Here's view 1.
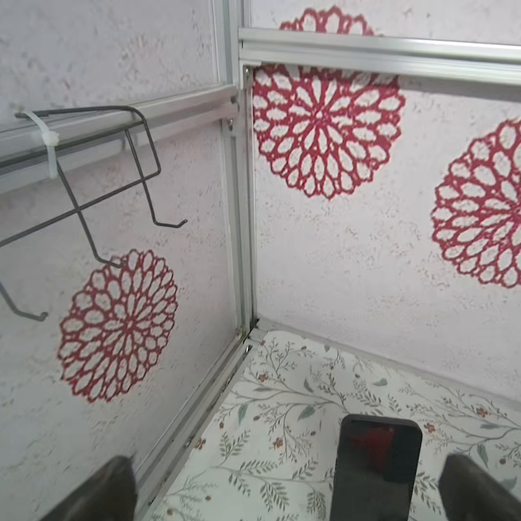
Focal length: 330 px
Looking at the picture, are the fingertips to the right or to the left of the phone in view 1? left
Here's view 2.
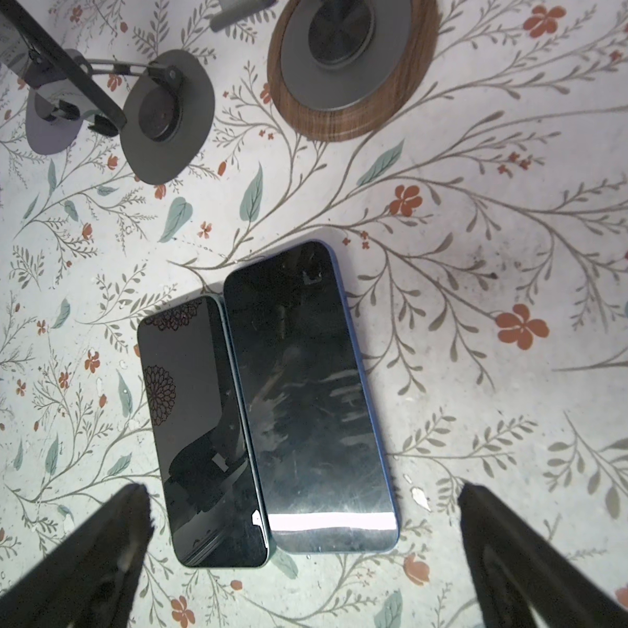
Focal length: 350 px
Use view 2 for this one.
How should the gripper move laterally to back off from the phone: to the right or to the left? right
